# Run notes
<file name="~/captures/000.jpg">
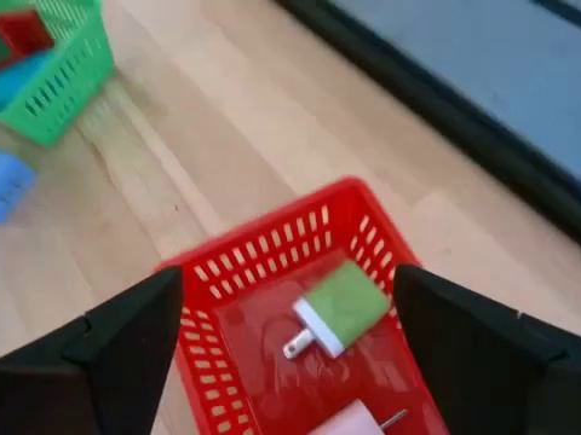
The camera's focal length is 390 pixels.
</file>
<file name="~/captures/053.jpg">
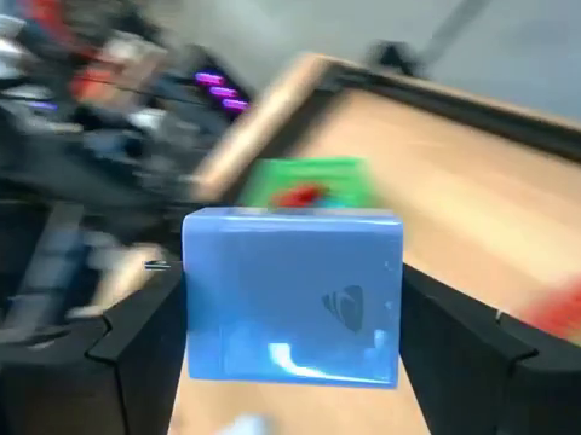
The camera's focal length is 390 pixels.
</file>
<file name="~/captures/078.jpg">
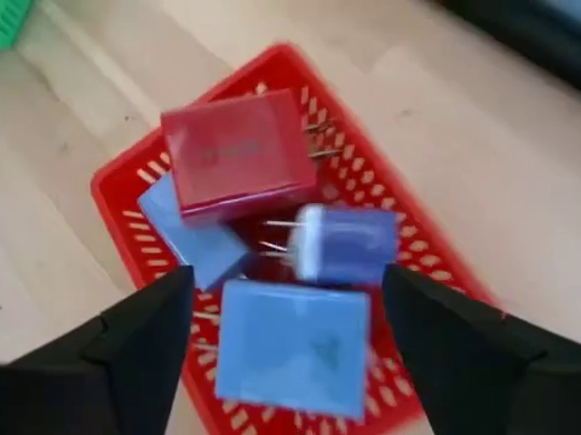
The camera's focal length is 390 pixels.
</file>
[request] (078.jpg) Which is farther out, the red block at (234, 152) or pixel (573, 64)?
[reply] pixel (573, 64)
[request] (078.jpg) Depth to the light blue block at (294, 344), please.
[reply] 14.6cm
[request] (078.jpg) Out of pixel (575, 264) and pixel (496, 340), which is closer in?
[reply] pixel (496, 340)
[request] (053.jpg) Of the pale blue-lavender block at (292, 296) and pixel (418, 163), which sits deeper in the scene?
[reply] pixel (418, 163)
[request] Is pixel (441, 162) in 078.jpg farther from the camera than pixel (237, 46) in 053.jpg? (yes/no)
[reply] no
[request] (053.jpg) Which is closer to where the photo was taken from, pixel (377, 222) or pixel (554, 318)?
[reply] pixel (377, 222)
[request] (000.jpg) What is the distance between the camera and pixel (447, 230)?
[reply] 24.2cm
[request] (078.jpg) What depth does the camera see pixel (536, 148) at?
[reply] 20.2cm
